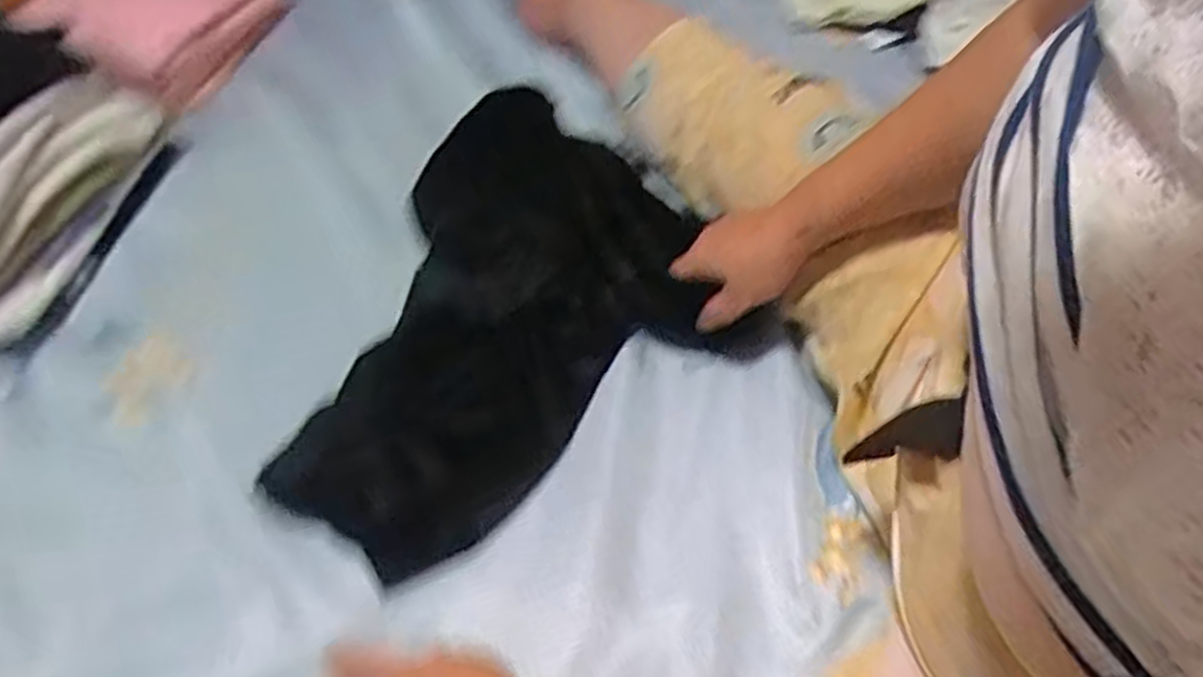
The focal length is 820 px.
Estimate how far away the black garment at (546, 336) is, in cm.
67.6
